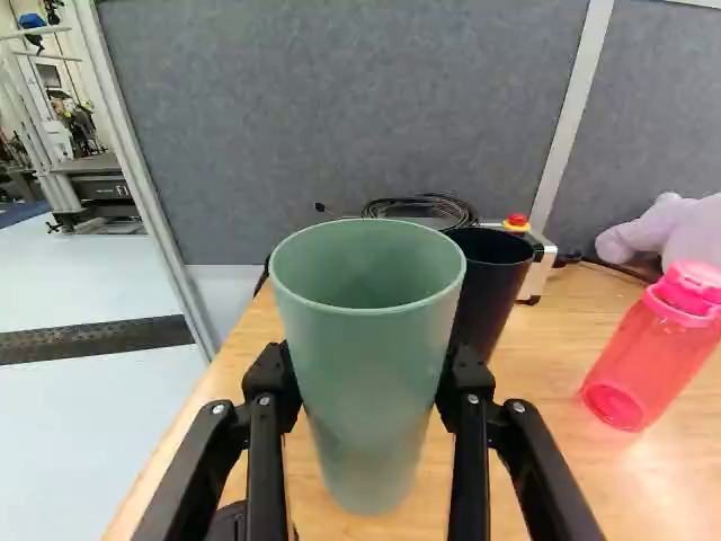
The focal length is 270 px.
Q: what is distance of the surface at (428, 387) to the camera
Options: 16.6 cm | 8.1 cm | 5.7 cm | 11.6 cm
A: 11.6 cm
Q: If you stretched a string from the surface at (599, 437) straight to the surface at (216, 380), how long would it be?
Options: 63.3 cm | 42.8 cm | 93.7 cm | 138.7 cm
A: 42.8 cm
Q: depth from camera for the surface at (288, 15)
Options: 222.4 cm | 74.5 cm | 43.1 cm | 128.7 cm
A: 43.1 cm
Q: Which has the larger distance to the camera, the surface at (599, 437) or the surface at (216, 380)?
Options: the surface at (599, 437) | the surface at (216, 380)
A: the surface at (216, 380)
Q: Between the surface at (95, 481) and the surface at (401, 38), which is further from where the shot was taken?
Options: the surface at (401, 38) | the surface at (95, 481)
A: the surface at (95, 481)
